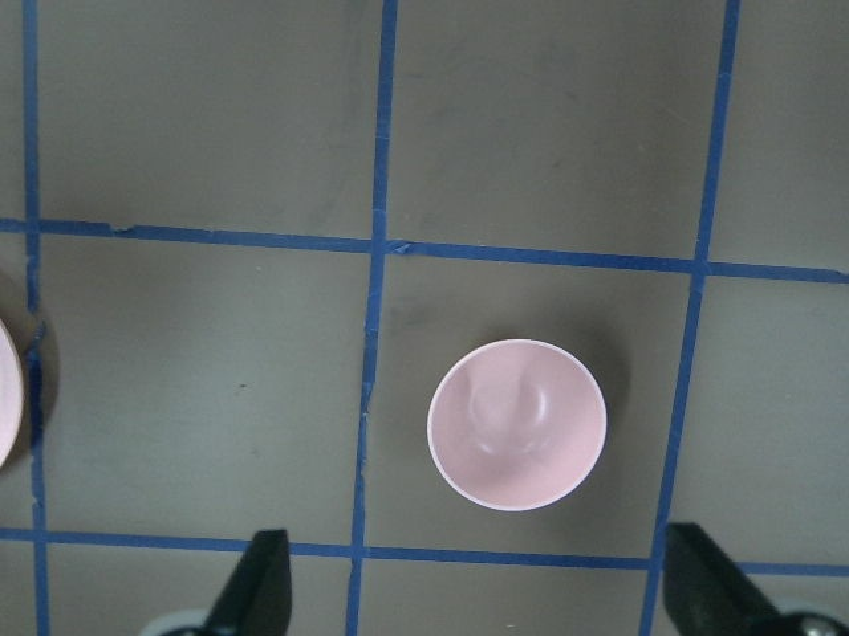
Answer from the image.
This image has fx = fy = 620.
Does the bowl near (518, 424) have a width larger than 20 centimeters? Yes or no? no
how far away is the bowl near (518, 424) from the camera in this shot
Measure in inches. Close to 18.3 inches.
